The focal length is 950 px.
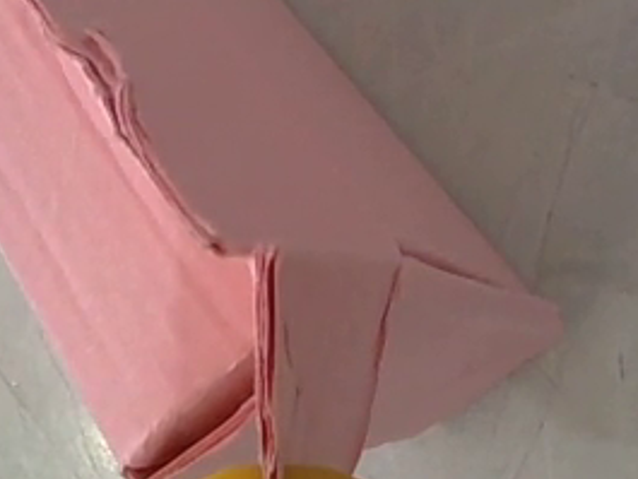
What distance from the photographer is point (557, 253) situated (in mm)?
208

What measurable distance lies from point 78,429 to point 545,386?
12.0cm

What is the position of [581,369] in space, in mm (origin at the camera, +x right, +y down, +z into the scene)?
(55, 27, 205)

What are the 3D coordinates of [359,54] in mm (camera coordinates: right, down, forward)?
(10, -45, 228)

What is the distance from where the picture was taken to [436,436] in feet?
0.703

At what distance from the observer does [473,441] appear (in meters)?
0.212

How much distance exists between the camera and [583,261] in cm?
20.6

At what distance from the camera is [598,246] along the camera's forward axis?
8.08 inches

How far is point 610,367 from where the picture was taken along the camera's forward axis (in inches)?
7.98

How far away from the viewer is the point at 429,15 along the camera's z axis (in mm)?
222

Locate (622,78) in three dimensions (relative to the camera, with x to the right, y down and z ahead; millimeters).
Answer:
(65, -35, 206)

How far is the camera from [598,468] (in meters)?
0.202

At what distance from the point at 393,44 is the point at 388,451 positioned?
9.4 cm

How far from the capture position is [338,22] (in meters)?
0.230
